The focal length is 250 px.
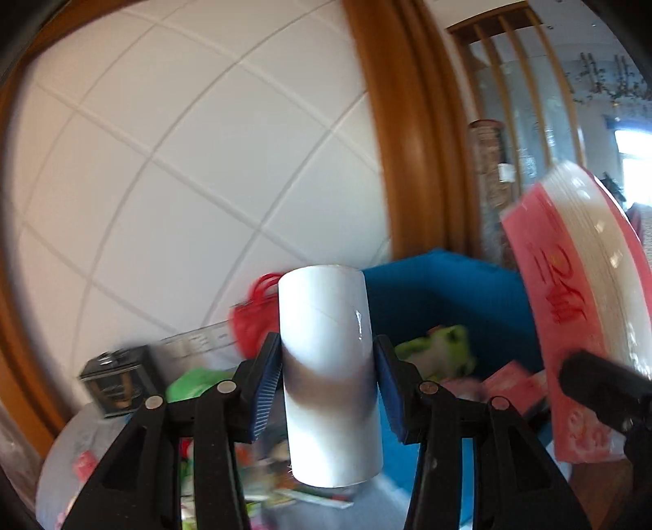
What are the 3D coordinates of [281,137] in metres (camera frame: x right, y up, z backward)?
(-0.135, 0.435, -0.694)

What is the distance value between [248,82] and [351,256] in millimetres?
703

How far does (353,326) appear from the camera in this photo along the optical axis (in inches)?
4.02

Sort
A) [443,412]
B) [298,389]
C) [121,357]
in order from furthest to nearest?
[121,357], [298,389], [443,412]

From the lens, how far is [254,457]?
1.261 ft

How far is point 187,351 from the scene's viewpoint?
0.70 metres

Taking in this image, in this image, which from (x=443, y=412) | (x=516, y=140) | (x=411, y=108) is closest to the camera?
(x=443, y=412)

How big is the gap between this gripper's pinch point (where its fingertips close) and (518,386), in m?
0.39

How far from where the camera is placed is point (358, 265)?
0.90 meters

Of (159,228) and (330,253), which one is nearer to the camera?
(159,228)

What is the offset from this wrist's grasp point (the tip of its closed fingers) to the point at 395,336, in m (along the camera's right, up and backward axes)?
(0.208, -0.143, -0.573)

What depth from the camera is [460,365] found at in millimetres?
487

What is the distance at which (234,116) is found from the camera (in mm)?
616

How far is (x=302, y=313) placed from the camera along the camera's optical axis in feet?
0.34

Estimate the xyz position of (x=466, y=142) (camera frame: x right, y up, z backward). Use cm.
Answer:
(59.6, 56.1, -82.2)

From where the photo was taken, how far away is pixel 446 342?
20.21 inches

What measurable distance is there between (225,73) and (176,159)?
326 millimetres

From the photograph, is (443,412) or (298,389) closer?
(443,412)

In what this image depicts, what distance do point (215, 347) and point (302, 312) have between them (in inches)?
29.50

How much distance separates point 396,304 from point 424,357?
0.20 meters

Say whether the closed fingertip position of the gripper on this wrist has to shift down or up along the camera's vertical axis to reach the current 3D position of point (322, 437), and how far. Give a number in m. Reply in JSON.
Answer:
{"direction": "down", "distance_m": 0.027}

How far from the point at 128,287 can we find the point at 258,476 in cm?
62.7

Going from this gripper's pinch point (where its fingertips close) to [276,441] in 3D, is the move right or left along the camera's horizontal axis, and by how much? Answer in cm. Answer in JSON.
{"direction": "left", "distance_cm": 10.5}

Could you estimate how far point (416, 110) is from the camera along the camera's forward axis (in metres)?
0.70

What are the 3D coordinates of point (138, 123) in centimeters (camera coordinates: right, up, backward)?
(-55.7, 45.6, -48.8)

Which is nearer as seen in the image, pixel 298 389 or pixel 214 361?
pixel 298 389

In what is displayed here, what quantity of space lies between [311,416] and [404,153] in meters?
0.88
